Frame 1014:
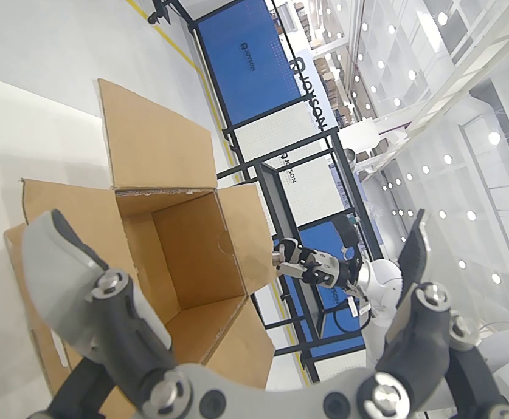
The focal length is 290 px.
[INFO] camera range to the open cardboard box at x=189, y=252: 62 cm
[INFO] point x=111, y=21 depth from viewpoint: 192 cm
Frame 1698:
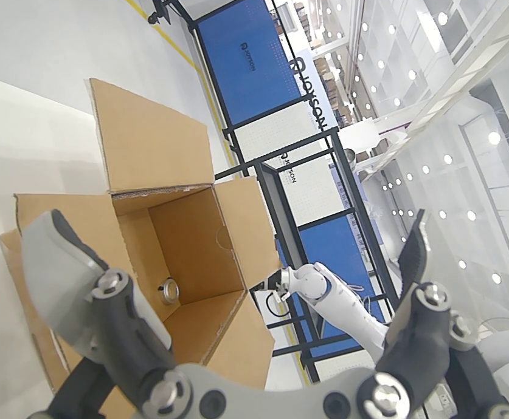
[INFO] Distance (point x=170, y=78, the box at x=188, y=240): 235 cm
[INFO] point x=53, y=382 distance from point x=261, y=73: 347 cm
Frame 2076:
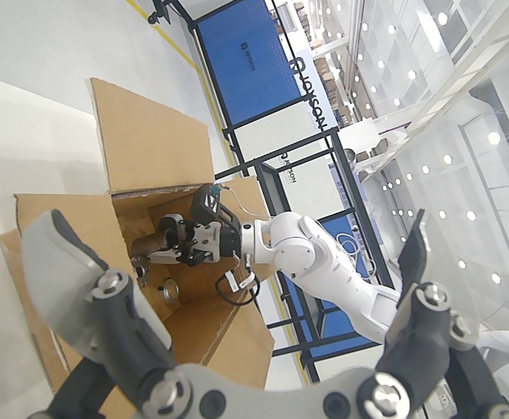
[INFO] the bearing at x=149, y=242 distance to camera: 53 cm
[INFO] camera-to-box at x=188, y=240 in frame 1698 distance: 62 cm
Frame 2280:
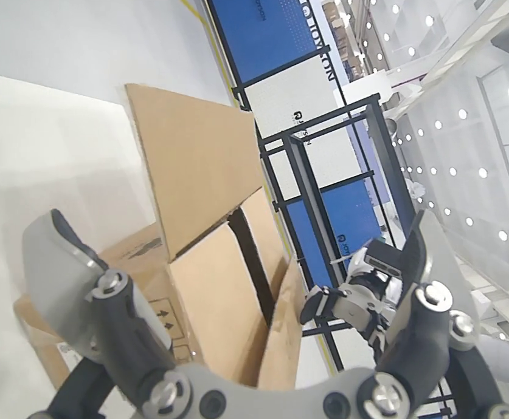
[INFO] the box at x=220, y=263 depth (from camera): 27 cm
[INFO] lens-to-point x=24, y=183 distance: 29 cm
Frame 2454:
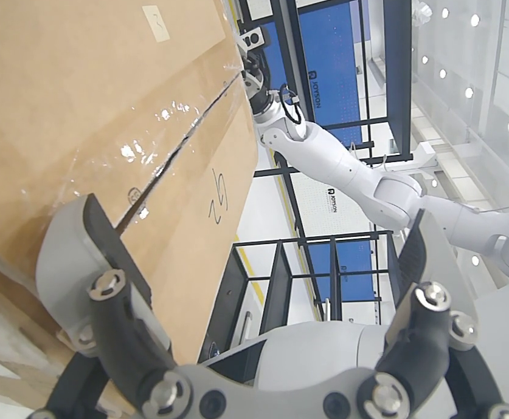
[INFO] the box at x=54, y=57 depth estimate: 11 cm
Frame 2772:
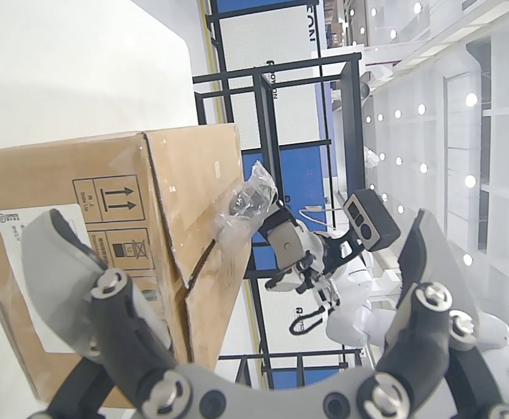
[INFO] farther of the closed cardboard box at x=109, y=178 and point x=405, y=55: point x=405, y=55
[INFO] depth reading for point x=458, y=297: 8 cm
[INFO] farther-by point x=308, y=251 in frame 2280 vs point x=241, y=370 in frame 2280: 300 cm
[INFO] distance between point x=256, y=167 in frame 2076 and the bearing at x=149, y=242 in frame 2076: 73 cm
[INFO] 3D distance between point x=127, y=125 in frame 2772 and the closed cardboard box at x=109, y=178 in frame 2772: 29 cm
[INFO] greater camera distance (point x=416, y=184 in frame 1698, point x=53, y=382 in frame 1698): point x=416, y=184 in frame 1698
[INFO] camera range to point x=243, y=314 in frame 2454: 205 cm
